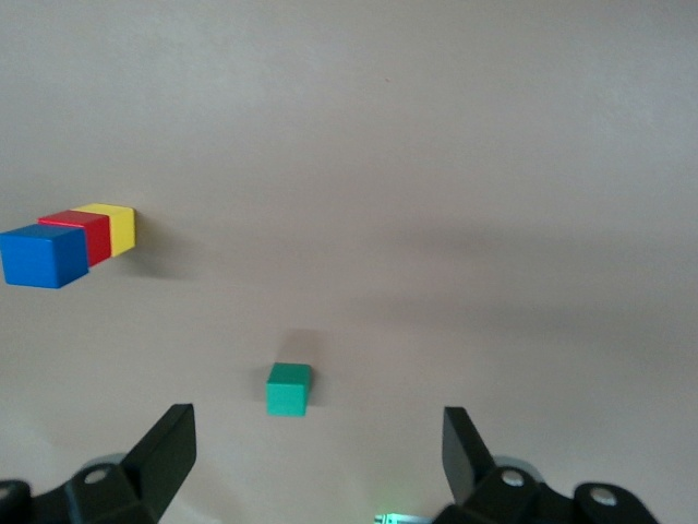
- What's the range from the camera to the point at (552, 217)?
(A) 252.8 cm (B) 86.3 cm (C) 147.7 cm (D) 50.4 cm
- D
- How far does the point at (87, 258) lie from the point of view of this shot?
(A) 80.1 cm (B) 43.3 cm
- B
- Given 25 cm, is the point at (70, 142) nearer the camera than that?
(A) Yes (B) No
- B
- In this image, which is closer: the point at (414, 455) or the point at (407, 30)?
(A) the point at (414, 455) (B) the point at (407, 30)
- B
- Please report the distance between the lens and the point at (281, 86).
(A) 78.3 cm (B) 28.0 cm (C) 16.8 cm (D) 46.9 cm
- D
